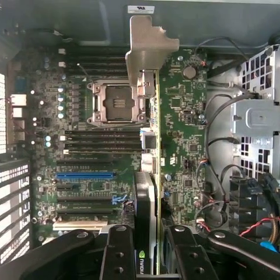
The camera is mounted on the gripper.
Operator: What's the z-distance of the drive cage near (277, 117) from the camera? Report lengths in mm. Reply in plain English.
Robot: 304 mm.
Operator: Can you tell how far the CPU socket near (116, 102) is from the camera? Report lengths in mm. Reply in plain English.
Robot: I'd say 369 mm.
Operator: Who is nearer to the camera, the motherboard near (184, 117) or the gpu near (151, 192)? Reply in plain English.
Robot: It looks like the gpu is nearer.
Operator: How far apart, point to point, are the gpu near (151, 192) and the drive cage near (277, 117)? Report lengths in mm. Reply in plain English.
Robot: I'd say 250 mm.
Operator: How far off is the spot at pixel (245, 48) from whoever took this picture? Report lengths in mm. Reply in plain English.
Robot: The spot at pixel (245, 48) sits about 369 mm away.
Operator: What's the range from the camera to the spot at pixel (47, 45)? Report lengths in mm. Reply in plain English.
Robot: I'd say 354 mm.
